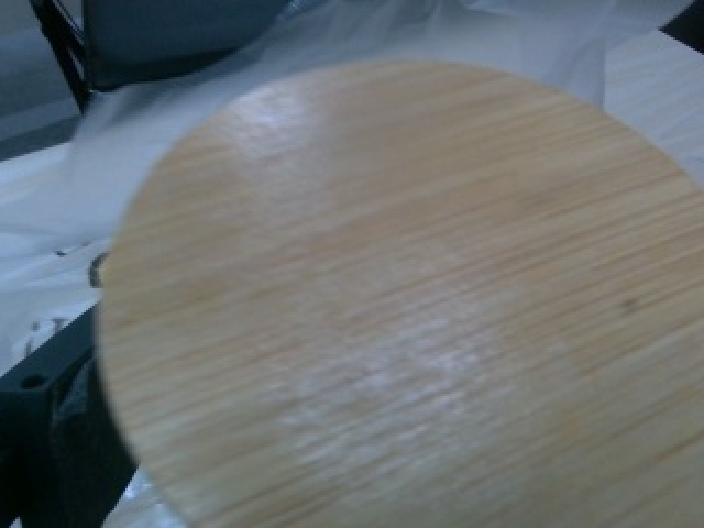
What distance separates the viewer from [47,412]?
0.062 metres

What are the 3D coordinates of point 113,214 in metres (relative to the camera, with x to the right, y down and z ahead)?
(-0.132, -0.027, 0.262)

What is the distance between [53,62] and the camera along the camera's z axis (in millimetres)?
1543

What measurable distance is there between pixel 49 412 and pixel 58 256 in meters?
0.217

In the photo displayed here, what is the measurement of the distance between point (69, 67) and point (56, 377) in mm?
859

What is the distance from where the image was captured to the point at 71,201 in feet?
0.881

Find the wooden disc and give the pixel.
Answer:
[445, 306]

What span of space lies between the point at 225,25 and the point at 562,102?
2.832 ft

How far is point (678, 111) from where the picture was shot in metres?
0.327

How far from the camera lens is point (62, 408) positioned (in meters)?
0.064

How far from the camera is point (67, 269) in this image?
0.241m

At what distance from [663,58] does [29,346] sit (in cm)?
45.9

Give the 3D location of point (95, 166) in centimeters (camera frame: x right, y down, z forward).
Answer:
(-15.4, -5.9, 28.5)

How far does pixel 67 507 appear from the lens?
0.212 ft

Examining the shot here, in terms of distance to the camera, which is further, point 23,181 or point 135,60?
point 135,60

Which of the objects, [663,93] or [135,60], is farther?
[135,60]

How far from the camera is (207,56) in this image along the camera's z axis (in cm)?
76.2

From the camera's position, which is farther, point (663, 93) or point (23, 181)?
point (663, 93)
